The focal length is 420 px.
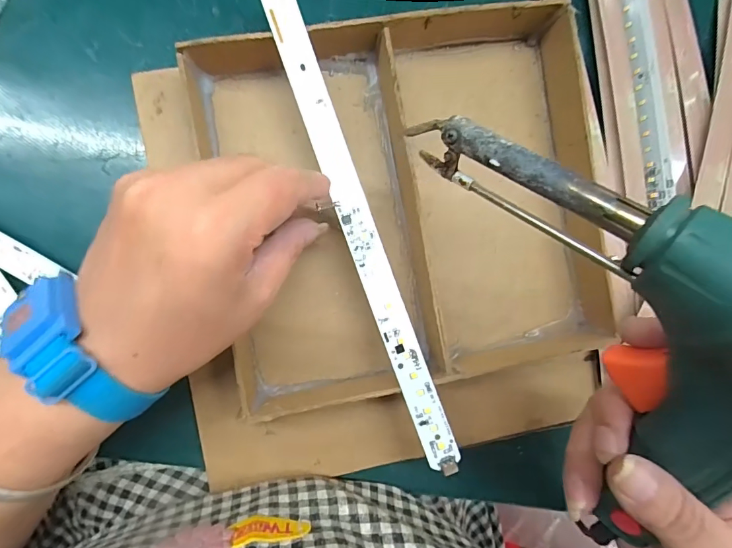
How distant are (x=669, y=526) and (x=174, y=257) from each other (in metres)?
0.199

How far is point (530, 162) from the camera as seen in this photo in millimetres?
160

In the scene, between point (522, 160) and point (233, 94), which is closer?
point (522, 160)

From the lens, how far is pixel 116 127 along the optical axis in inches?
9.56

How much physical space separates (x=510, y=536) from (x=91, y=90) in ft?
2.360

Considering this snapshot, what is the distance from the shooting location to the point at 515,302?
0.274 m

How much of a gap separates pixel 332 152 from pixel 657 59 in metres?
0.224

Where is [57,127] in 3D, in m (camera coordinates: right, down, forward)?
(-0.180, -0.086, 0.238)

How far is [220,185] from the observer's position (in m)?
0.155

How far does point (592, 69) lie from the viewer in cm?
27.8

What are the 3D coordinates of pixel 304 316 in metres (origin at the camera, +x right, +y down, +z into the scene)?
(-0.038, 0.026, 0.254)

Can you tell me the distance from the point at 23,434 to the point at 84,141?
16.7 cm

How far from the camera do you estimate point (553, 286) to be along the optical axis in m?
0.276

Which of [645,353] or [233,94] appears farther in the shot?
[233,94]

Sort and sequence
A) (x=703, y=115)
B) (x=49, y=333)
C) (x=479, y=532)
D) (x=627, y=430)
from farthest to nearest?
(x=479, y=532) > (x=703, y=115) > (x=627, y=430) > (x=49, y=333)

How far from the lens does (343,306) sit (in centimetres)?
25.8

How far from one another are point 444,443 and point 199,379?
146mm

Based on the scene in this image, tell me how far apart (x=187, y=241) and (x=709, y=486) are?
0.205 meters

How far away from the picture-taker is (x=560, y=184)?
0.504ft

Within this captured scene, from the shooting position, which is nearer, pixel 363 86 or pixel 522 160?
pixel 522 160

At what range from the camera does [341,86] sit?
0.260 metres

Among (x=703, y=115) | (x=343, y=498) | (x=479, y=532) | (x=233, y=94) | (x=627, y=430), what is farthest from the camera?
(x=479, y=532)

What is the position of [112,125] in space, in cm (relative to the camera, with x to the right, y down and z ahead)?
(-15.0, -8.8, 24.3)
